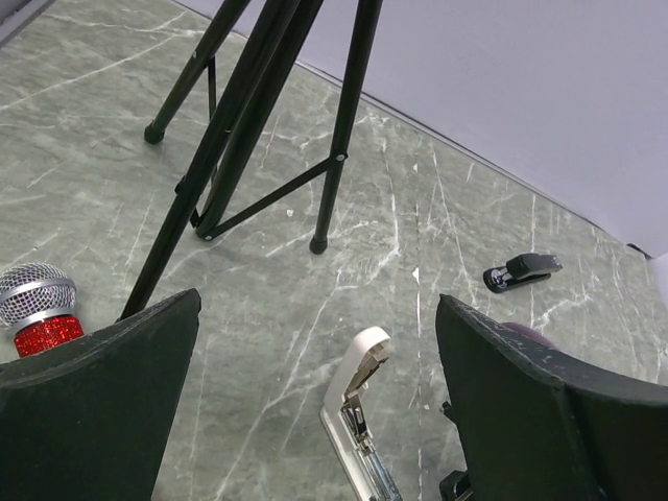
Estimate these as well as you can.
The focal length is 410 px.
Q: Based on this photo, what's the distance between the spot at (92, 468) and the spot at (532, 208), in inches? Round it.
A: 31
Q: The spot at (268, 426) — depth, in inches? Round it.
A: 14
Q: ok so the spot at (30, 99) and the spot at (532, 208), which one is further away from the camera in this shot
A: spot at (532, 208)
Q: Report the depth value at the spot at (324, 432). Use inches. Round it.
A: 14
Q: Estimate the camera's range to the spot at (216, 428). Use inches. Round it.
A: 13
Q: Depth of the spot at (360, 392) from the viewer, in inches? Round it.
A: 15
